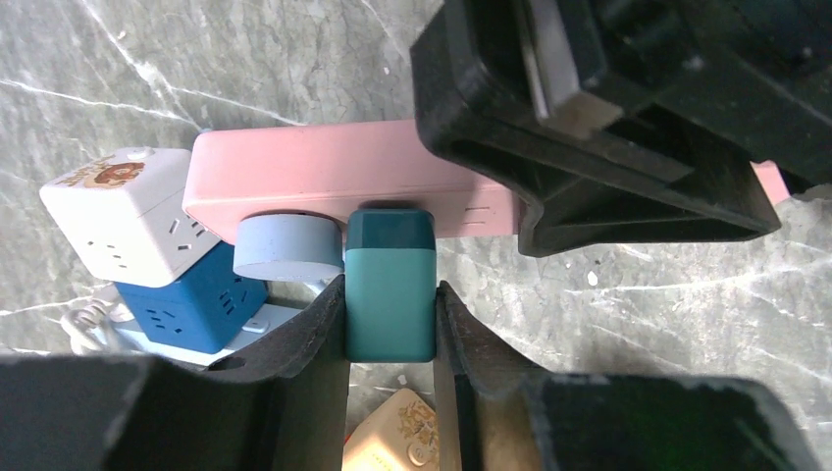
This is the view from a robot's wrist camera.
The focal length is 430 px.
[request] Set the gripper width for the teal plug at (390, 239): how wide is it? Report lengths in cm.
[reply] Maybe 2.5 centimeters.
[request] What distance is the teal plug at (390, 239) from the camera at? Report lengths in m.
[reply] Roughly 0.121 meters from the viewpoint.
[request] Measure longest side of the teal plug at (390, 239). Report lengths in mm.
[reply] That's around 43 millimeters.
